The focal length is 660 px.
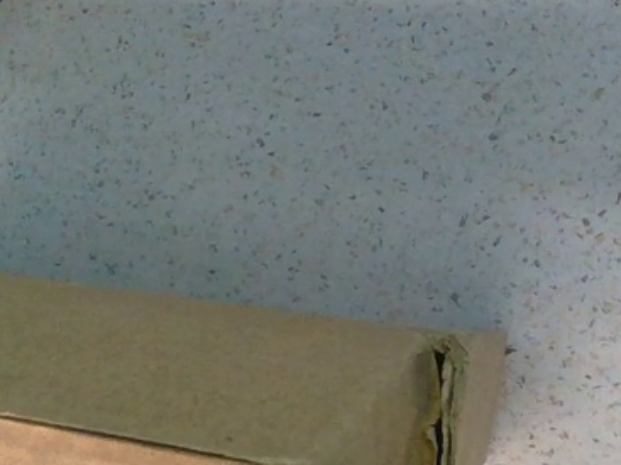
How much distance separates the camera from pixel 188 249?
30.7cm

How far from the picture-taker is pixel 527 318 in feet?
0.83

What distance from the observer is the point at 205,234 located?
0.31 m

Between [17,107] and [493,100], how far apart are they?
236 mm

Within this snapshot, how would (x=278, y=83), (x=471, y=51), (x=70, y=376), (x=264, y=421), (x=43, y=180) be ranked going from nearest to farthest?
(x=264, y=421) < (x=70, y=376) < (x=471, y=51) < (x=278, y=83) < (x=43, y=180)

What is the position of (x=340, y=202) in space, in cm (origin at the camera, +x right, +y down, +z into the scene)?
(1.3, -1.3, 28.7)

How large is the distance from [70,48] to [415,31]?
174mm

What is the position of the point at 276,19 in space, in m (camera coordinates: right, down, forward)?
(-0.015, -0.096, 0.313)

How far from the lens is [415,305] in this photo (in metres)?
0.27

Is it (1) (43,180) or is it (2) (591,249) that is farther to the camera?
(1) (43,180)

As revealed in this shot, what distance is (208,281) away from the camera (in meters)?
0.30

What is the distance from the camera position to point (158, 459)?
0.350 feet

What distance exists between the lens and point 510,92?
0.27 m

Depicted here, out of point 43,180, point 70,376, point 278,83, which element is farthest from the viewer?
point 43,180

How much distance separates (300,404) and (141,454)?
0.03 metres

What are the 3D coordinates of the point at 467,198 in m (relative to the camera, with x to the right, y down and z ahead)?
(0.065, -0.014, 0.270)

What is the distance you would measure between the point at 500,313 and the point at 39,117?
0.24m

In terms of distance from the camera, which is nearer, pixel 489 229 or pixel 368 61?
pixel 489 229

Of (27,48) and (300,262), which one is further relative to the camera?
(27,48)

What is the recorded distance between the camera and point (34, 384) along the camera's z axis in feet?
0.44

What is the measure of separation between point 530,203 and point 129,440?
0.647 ft

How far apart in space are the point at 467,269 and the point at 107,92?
19.5cm

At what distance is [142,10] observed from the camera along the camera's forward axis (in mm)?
337
